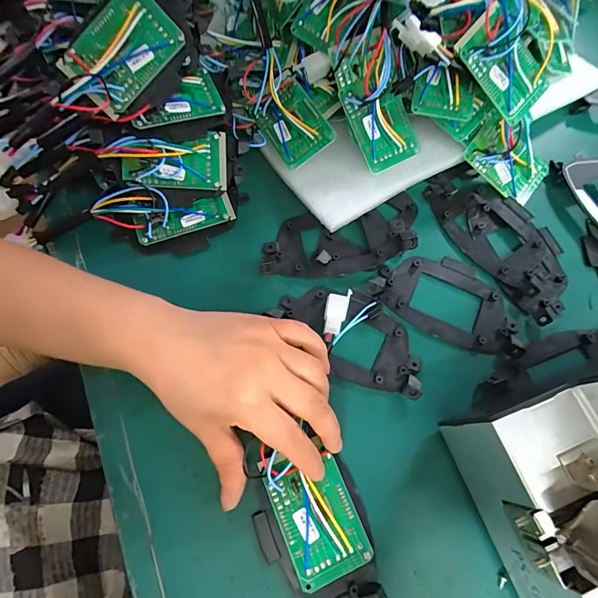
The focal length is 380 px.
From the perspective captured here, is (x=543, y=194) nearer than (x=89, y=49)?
No

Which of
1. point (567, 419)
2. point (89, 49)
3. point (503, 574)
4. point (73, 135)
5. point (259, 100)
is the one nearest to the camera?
point (567, 419)

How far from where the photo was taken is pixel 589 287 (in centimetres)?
32.5

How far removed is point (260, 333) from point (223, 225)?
0.393 ft

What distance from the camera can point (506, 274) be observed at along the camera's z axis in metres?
0.32

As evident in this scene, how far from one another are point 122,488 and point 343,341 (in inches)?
7.23

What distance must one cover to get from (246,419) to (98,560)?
236 mm

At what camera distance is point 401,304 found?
1.002 feet

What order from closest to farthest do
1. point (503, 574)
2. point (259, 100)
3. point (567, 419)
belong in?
point (567, 419) < point (503, 574) < point (259, 100)

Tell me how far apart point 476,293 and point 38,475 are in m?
0.39

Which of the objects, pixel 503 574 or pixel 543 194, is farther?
pixel 543 194

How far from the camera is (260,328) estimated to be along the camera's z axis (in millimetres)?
254

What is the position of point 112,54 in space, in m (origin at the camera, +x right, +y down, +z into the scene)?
(-0.133, -0.173, 0.269)

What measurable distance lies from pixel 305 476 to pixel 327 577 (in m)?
0.06

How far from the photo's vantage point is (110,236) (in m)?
0.31

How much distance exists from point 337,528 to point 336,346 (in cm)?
12.1

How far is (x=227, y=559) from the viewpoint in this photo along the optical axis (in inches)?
9.63

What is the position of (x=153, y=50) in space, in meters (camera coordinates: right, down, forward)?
(-0.106, -0.181, 0.276)

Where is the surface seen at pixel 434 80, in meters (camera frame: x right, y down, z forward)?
(0.111, -0.180, 0.311)

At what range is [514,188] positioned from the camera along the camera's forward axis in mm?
349

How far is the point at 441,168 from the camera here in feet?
1.09

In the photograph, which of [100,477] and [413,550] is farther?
[100,477]

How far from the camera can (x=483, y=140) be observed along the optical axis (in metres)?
0.34
